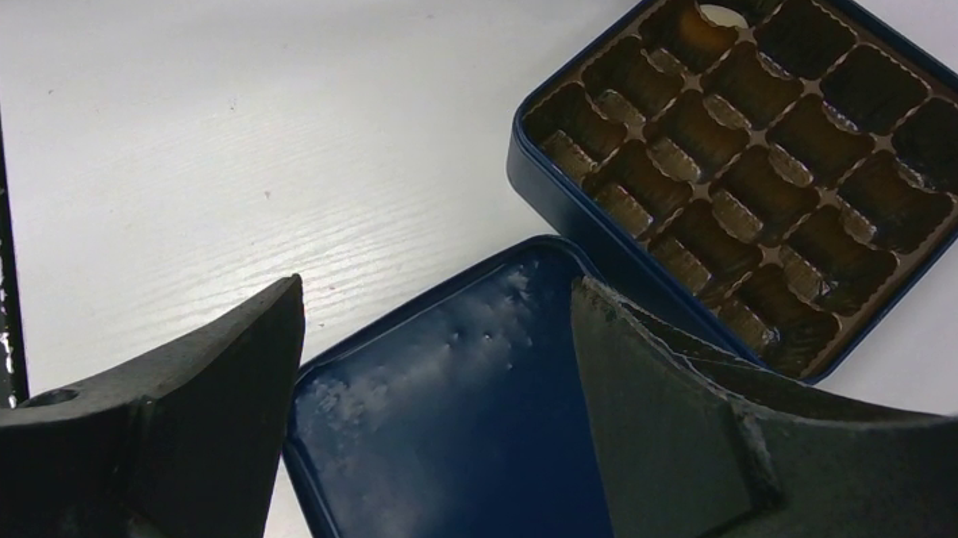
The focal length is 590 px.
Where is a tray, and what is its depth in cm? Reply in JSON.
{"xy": [765, 162], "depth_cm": 28.9}
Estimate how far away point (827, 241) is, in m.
0.284
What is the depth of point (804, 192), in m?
0.281
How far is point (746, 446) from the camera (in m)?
0.063
